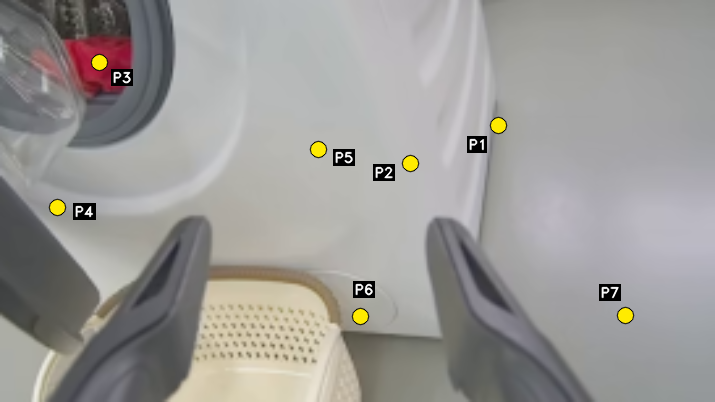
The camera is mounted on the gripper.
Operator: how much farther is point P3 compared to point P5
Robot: 10.3 centimeters
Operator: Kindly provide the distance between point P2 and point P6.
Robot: 21.4 centimeters
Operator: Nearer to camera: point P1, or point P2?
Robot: point P2
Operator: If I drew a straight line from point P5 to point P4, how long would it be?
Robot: 33.5 centimeters
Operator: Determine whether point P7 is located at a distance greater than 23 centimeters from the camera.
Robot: yep
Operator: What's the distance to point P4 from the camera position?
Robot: 56.0 centimeters
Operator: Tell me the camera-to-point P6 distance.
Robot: 56.8 centimeters
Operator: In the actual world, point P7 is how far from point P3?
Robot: 57.0 centimeters
